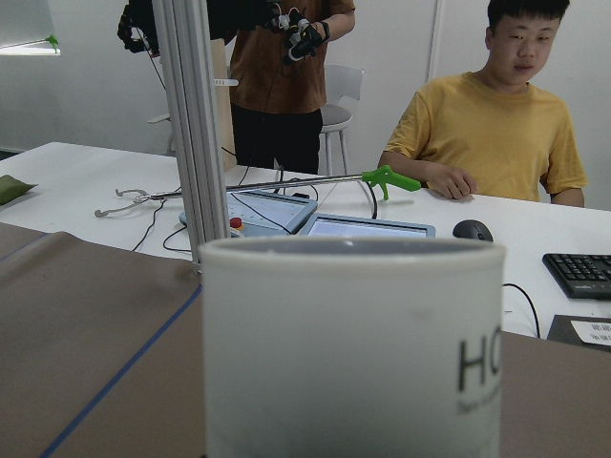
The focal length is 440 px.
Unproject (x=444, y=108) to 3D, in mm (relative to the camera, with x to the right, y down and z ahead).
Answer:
(429, -372, 1375)

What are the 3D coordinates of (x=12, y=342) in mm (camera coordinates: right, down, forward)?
(-412, 161, 616)

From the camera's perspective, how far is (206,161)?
62.8 cm

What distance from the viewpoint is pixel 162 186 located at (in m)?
1.337

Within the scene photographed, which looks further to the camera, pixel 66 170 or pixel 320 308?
pixel 66 170

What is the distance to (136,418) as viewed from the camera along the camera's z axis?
0.503m

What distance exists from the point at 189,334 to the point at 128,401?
122mm

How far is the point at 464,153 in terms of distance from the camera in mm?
1335

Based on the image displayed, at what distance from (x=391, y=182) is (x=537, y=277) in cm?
42.4

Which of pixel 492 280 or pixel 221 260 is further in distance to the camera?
pixel 492 280

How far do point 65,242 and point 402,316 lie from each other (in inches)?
34.44

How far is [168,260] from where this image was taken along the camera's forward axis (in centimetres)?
78.5

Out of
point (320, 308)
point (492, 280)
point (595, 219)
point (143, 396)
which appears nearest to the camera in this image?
point (320, 308)

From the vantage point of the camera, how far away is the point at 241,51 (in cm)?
166.9

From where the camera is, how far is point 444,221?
1113 millimetres

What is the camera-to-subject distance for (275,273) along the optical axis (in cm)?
11.3

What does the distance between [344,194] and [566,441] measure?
872mm

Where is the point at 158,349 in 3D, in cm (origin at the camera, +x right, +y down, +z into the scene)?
(-20.1, 16.5, 59.7)

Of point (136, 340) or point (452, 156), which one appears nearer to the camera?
point (136, 340)

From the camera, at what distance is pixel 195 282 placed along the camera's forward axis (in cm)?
72.6

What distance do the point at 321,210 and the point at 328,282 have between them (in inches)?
41.83

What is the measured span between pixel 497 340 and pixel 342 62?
2428 mm

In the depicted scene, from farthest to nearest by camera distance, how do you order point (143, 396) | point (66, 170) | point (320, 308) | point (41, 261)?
point (66, 170) → point (41, 261) → point (143, 396) → point (320, 308)
